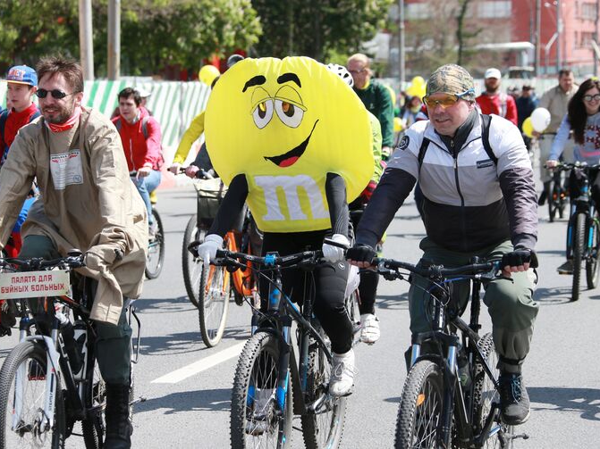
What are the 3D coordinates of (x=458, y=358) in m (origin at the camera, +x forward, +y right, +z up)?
(4.90, 0.64, -0.54)

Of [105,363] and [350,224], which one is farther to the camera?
[350,224]

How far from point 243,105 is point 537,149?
32245 millimetres

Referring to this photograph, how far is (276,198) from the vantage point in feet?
18.6

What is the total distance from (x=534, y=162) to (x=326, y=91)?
2565 centimetres

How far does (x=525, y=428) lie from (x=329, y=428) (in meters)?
1.23

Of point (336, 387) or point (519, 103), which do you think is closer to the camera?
point (336, 387)

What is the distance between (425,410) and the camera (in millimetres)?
4529

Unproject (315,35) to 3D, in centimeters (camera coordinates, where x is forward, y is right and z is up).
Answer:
(5664, 71, 887)

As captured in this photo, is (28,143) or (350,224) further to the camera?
(350,224)

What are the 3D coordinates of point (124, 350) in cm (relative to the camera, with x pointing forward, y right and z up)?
(521, -76, -54)

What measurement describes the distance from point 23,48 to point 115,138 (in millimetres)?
33811

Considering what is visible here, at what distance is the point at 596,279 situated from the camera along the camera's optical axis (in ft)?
36.6

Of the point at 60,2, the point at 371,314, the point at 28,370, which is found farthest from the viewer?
the point at 60,2

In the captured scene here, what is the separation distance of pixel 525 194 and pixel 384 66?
5888cm

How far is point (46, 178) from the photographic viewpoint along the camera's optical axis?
207 inches

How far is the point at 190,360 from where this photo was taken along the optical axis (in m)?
7.99

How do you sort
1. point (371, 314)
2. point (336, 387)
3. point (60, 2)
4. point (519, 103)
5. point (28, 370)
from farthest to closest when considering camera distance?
point (60, 2), point (519, 103), point (371, 314), point (336, 387), point (28, 370)

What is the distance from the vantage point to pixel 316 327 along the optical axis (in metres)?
5.69

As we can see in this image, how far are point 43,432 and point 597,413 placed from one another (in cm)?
328

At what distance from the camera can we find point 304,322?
17.7 ft

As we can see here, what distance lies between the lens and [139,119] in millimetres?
10836

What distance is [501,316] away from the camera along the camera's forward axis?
16.7ft
